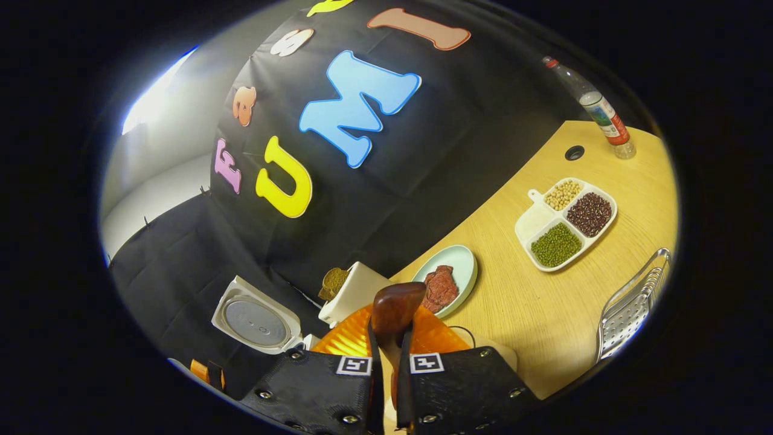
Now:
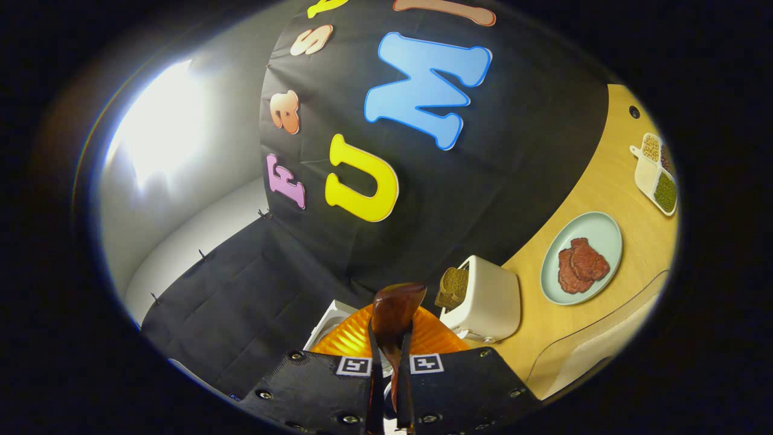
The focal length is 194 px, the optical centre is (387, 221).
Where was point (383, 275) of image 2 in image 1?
[294, 267]
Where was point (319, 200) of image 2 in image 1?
[250, 189]
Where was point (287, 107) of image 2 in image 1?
[246, 101]
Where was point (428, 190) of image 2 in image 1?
[333, 199]
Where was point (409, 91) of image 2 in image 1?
[336, 110]
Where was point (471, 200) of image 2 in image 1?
[367, 213]
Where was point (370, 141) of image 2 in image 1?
[299, 147]
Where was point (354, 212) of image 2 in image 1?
[276, 206]
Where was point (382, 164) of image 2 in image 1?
[302, 170]
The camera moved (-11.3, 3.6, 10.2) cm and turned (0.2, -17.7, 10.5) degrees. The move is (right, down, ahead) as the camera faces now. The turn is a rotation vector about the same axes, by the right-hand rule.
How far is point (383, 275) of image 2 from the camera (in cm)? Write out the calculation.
In image 1: (294, 267)
Lens distortion: too large to triangulate
Depth ≈ 87.0 cm
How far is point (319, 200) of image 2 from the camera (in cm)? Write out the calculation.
In image 1: (250, 189)
Lens distortion: too large to triangulate
Depth ≈ 80.8 cm
